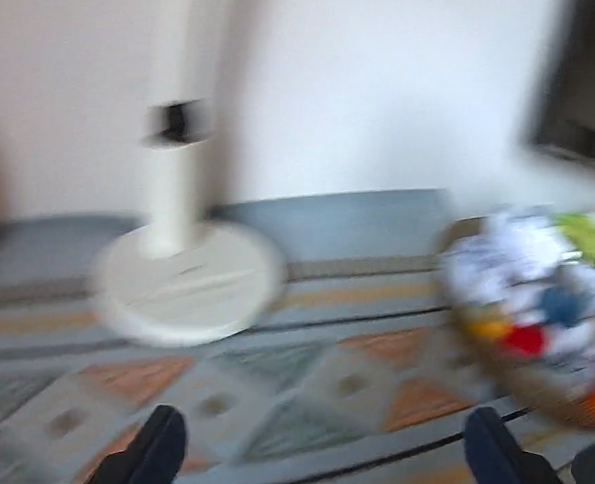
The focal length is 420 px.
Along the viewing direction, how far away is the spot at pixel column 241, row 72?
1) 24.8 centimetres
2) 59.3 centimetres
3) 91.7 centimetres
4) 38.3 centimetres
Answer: 4
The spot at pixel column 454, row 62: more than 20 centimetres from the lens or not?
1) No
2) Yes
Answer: 2
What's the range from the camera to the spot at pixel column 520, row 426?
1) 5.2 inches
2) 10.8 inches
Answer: 2
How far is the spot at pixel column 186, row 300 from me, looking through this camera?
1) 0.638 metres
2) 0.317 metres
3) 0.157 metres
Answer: 2
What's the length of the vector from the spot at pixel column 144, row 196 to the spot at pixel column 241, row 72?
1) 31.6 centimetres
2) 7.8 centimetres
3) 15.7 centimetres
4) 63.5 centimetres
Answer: 3
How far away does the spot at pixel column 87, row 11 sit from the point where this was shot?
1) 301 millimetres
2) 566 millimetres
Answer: 1
